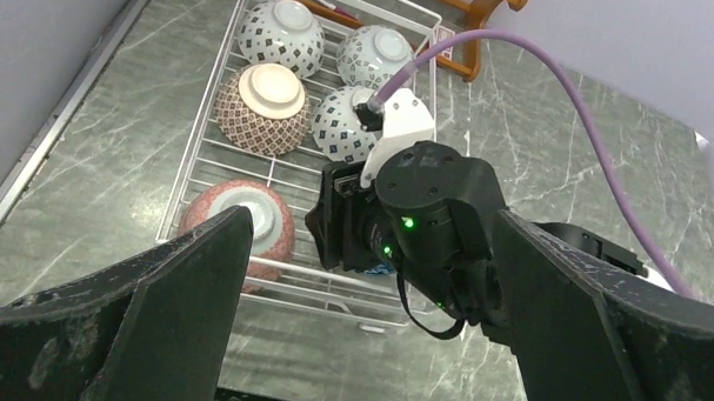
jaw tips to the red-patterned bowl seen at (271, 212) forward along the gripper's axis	16.2 cm
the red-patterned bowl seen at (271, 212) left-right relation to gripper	Left
